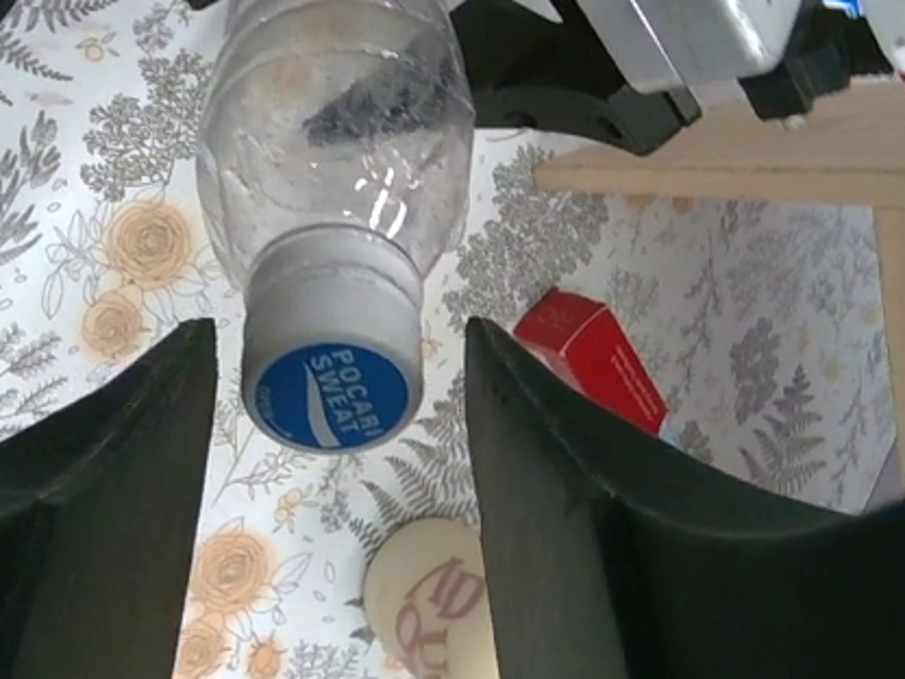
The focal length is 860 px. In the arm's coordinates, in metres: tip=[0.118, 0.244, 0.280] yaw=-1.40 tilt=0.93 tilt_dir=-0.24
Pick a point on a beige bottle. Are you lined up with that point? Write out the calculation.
Beige bottle: at (425, 579)
Going straight down, the gripper lands at: (338, 339)
Gap right in the image ≈ 0.159 m
Gap up in the image ≈ -0.167 m
Image right, in the arm's axes = (cos(yaw), sin(yaw)) = (cos(-1.40), sin(-1.40)) = (0.170, -0.985)
Image up, in the arm's axes = (-sin(yaw), cos(yaw)) = (0.985, 0.170)
Move = gap right × image right + gap up × image up = 0.159 × (0.170, -0.985) + (-0.167) × (0.985, 0.170) = (-0.137, -0.185) m
Target = tip + move = (0.118, 0.244) + (-0.137, -0.185) = (-0.019, 0.059) m
Distance to move = √((-0.137)² + (-0.185)²) = 0.230 m
Lined up (within 0.02 m)? 0.230 ≥ 0.02, so no
